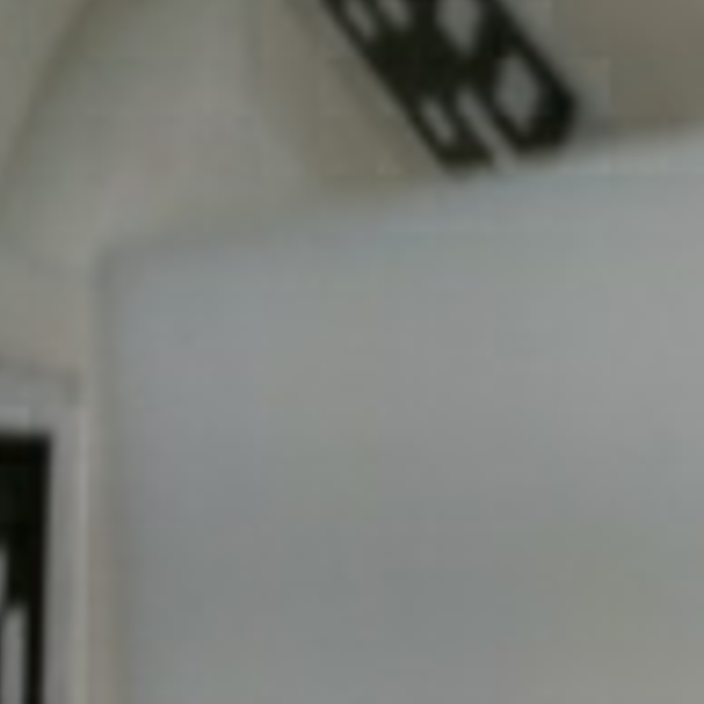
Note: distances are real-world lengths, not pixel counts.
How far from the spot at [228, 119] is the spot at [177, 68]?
Best guess: 0.7 centimeters.

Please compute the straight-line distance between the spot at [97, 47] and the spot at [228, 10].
Just about 1.5 centimeters.

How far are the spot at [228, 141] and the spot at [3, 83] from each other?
~2.4 centimeters

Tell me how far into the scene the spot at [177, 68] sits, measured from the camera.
The camera is 13.9 centimeters from the spot at [177, 68].

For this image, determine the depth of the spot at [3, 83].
Looks like 13.1 centimeters.

